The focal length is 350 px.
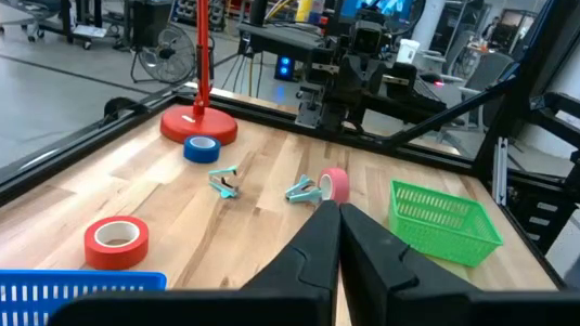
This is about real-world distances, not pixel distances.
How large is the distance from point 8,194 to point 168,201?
184mm

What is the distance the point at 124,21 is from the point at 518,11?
14.925 feet

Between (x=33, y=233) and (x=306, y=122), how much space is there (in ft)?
1.932

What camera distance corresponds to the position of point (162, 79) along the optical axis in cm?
378.9

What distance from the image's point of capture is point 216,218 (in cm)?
49.9

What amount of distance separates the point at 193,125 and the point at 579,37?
16.676ft

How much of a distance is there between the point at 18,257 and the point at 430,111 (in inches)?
40.79

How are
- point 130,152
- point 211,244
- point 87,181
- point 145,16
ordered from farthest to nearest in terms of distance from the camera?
point 145,16 → point 130,152 → point 87,181 → point 211,244

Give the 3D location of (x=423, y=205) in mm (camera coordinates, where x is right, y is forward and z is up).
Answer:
(227, 587, -72)

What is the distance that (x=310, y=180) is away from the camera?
60.4 cm

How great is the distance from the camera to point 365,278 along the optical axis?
7.2 cm

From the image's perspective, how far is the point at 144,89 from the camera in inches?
138.16

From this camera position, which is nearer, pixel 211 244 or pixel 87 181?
pixel 211 244

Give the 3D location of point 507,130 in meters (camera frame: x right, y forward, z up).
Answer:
(0.493, 0.767, 0.074)

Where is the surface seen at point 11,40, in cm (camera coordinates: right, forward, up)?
(-305.2, 394.2, 134.6)

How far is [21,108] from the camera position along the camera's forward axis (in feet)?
8.786

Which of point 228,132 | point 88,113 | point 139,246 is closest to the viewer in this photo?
point 139,246

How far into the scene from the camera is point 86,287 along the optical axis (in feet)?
0.994

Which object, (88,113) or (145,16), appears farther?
(145,16)

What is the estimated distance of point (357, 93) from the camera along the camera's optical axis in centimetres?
75.3

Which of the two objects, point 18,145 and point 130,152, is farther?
point 18,145

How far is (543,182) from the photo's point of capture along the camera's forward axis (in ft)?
2.725

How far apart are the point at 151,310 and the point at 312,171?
653 millimetres
